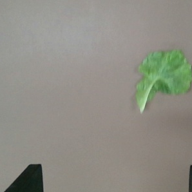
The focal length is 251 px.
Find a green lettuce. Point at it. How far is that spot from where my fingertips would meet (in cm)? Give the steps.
Where the fingertips would meet: pixel (115, 179), depth ≈ 16.4 cm
Green lettuce: pixel (163, 76), depth ≈ 61.7 cm
Forward = object depth − fingertip depth = 61.7 − 16.4 = 45.3 cm
Right of the fingertips ≈ 8.9 cm
Down from the fingertips ≈ -8.4 cm
Distance = √(forward² + right² + down²) = √(45.3² + 8.9² + (-8.4)²) = 46.9 cm
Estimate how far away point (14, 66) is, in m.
0.654
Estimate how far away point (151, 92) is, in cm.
63.4
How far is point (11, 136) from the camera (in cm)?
67.8
